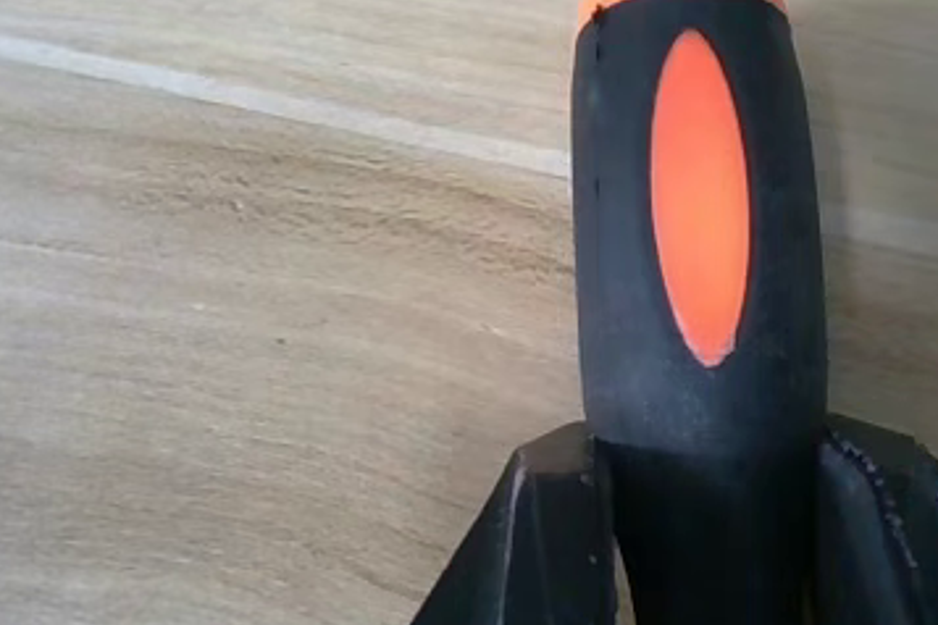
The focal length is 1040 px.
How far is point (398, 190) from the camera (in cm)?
13.0
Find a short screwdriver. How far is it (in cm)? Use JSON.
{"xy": [692, 177], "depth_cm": 9.2}
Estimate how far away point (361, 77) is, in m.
0.137
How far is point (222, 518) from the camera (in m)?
0.118
